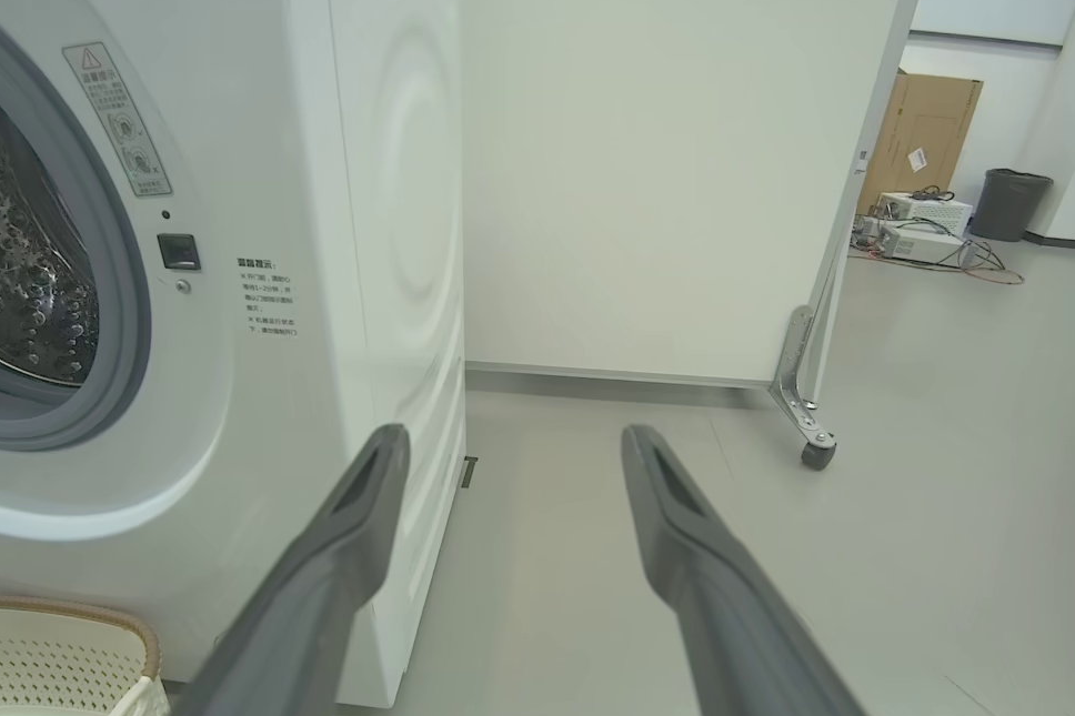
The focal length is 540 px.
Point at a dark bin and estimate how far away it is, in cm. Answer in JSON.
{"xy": [1014, 190], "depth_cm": 276.8}
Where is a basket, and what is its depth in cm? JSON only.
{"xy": [42, 662], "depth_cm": 49.3}
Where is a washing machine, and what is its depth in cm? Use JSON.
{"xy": [126, 249], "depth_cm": 31.3}
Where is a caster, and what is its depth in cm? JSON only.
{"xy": [817, 456], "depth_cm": 88.1}
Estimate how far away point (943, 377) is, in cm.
121.5
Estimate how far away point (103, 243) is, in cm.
31.0
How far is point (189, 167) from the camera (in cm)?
26.9
